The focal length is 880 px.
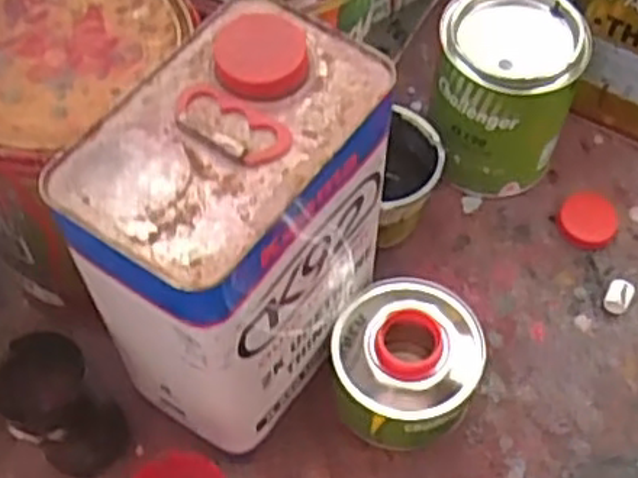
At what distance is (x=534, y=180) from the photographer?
2.349 feet

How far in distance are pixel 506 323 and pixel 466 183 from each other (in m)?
0.123

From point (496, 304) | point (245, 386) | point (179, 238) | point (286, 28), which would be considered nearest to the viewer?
point (179, 238)

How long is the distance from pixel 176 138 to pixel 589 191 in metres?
0.411

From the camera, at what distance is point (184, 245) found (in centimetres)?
40.5

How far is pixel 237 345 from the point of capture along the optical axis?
45.1 centimetres

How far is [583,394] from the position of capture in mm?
624

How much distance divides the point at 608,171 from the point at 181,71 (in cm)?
41.8

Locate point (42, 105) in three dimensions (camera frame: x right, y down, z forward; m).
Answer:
(-0.152, -0.074, 0.503)

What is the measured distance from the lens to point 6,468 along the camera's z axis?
0.599m

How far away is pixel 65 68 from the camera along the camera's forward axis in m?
0.522

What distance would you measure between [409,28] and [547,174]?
20.1 centimetres

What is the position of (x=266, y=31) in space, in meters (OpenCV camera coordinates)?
(-0.027, -0.106, 0.456)

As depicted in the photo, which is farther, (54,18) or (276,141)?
(54,18)

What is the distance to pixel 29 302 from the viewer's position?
2.162 feet

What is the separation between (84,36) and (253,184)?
18.2cm

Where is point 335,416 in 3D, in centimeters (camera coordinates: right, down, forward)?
(1.2, 12.4, 61.2)

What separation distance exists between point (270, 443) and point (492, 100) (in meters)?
0.283

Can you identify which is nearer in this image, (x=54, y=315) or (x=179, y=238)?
(x=179, y=238)

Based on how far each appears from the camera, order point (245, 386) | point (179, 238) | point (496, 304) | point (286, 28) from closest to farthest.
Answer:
point (179, 238) → point (286, 28) → point (245, 386) → point (496, 304)

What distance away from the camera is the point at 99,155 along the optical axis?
431mm

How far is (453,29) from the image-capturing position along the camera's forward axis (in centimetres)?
64.8
